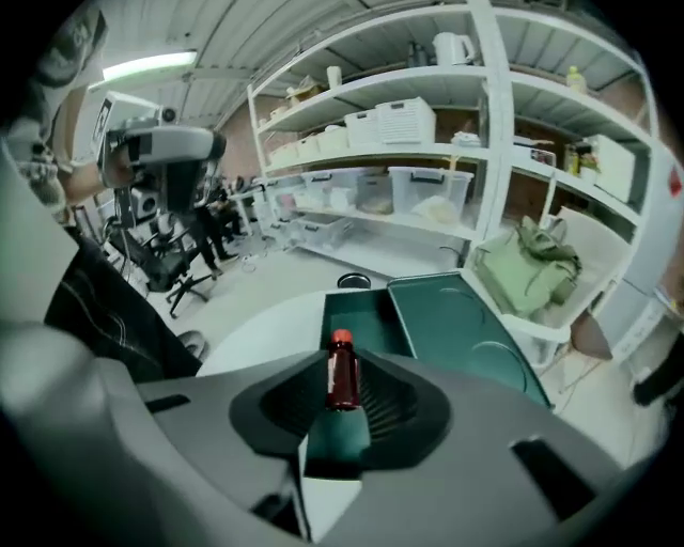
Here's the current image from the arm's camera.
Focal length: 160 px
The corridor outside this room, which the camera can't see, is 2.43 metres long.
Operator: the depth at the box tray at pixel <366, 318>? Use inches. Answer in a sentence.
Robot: The photo places the box tray at pixel <366, 318> at a depth of 11.2 inches.
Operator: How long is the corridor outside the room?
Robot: The corridor outside the room is 2.43 metres long.
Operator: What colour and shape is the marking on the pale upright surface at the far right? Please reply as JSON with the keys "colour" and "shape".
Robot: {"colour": "red", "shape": "diamond"}
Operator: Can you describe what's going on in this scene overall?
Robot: A gripper holds a small dark red bottle with an orange-red cap above a green open box on a white table. Behind it are white shelves with plastic bins and containers, and a white bin holding green fabric. Office chairs and people can be seen in the background on the left.
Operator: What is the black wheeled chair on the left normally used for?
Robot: Sitting at a desk
